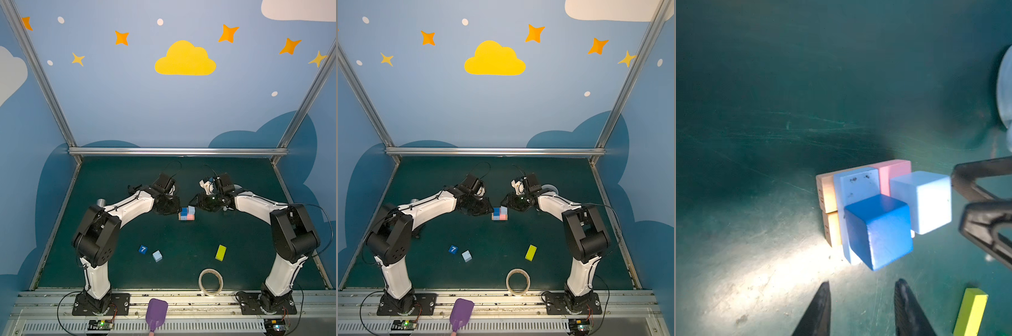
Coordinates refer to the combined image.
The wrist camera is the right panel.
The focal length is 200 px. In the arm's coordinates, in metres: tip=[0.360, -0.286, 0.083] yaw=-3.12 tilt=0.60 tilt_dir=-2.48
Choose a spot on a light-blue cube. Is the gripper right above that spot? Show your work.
Light-blue cube: at (922, 200)
Going straight down, the gripper lands at: (815, 234)
Error right in the image ≈ 0.049 m
Error up in the image ≈ 0.031 m
Image right, in the arm's axes = (cos(yaw), sin(yaw)) = (cos(-3.12), sin(-3.12)) = (-1.000, -0.022)
Image up, in the arm's axes = (-sin(yaw), cos(yaw)) = (0.022, -1.000)
Move = error right * image right + error up * image up = 0.049 * (-1.000, -0.022) + 0.031 * (0.022, -1.000) = (-0.048, -0.032) m
Goal = tip + move = (0.360, -0.286) + (-0.048, -0.032) = (0.312, -0.318) m
Distance to move = sqrt((-0.048)^2 + (-0.032)^2) = 0.058 m
Lined up (within 0.02 m)? 0.058 >= 0.02, so no
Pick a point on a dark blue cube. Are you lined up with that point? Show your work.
Dark blue cube: at (878, 231)
Going straight down, the gripper lands at: (815, 234)
Error right in the image ≈ 0.018 m
Error up in the image ≈ 0.018 m
Image right, in the arm's axes = (cos(yaw), sin(yaw)) = (cos(-3.12), sin(-3.12)) = (-1.000, -0.022)
Image up, in the arm's axes = (-sin(yaw), cos(yaw)) = (0.022, -1.000)
Move = error right * image right + error up * image up = 0.018 * (-1.000, -0.022) + 0.018 * (0.022, -1.000) = (-0.018, -0.018) m
Goal = tip + move = (0.360, -0.286) + (-0.018, -0.018) = (0.342, -0.304) m
Distance to move = sqrt((-0.018)^2 + (-0.018)^2) = 0.025 m
Lined up (within 0.02 m)? 0.025 >= 0.02, so no
